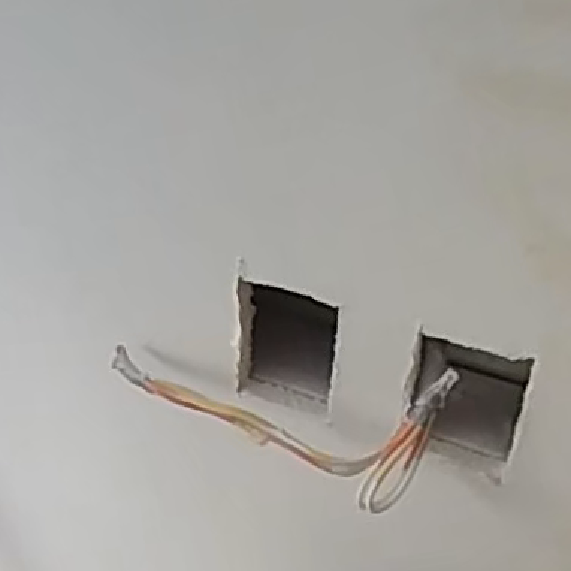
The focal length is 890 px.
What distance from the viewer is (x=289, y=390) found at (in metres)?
0.508

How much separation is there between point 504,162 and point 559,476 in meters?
0.165

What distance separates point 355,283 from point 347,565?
0.205 metres

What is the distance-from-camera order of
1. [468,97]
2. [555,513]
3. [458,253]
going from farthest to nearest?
1. [555,513]
2. [458,253]
3. [468,97]

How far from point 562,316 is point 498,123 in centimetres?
9.1

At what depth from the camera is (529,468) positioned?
452mm

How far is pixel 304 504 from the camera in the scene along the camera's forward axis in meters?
0.541

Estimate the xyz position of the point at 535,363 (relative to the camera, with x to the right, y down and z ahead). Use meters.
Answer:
(0.118, 0.038, 0.421)

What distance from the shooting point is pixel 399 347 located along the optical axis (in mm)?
447

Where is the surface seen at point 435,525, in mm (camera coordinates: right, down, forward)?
(86, 137, 499)

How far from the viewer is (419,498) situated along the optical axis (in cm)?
48.9

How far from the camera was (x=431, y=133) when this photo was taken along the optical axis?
1.293ft

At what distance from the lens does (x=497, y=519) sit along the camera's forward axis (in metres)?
0.478

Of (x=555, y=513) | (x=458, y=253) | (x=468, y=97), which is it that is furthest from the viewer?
(x=555, y=513)

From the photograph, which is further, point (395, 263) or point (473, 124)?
point (395, 263)

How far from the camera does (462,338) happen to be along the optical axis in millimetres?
431

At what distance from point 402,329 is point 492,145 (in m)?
0.101

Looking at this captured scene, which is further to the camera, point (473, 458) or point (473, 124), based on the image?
point (473, 458)

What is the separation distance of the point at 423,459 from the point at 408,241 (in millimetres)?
124

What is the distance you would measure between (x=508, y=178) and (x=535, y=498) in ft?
0.571

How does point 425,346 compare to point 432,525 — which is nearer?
point 425,346

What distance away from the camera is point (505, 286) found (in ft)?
1.353

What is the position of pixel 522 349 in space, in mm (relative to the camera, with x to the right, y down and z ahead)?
(111, 30, 420)
